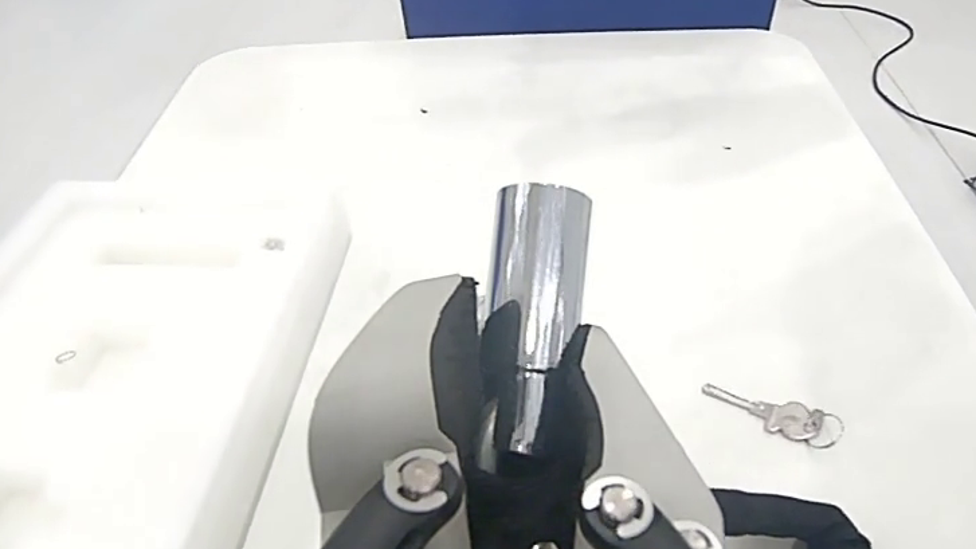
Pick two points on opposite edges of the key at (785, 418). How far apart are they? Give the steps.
Actual size: about 7.4 cm
Edge pixels: (701, 390), (841, 437)
Size in the image = sqrt((841 - 701)^2 + (437 - 390)^2) = 148 px
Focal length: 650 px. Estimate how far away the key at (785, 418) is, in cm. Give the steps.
Depth = focal length * actual size / size in the image = 650 * 7.4 / 148 = 32.5 cm
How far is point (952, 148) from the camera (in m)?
1.534
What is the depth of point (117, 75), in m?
1.902
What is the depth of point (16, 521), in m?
0.273
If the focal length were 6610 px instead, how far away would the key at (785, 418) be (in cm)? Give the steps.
Depth = focal length * actual size / size in the image = 6610 * 7.4 / 148 = 330.5 cm
